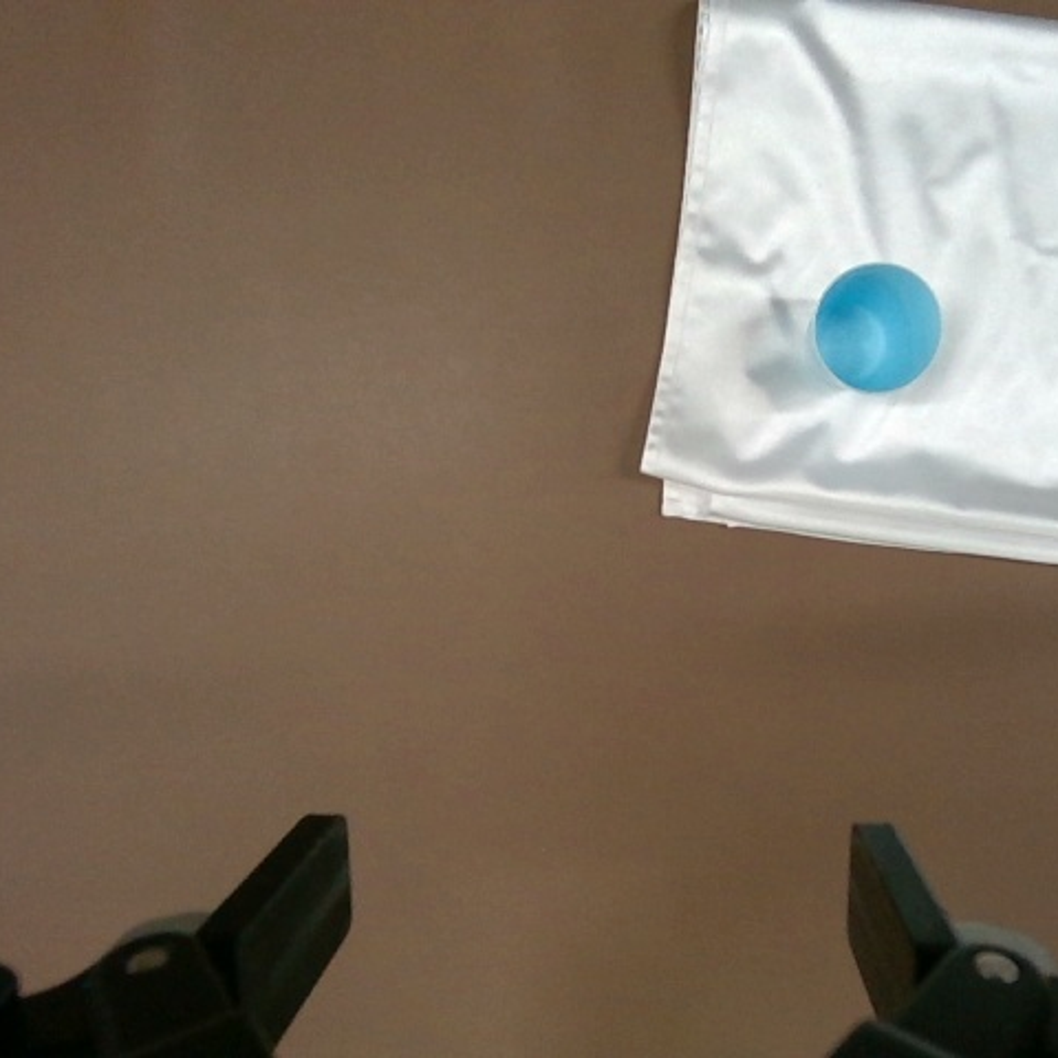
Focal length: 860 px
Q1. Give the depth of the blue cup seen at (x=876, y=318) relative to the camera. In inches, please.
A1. 19.6

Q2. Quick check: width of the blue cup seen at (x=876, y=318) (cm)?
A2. 7.2

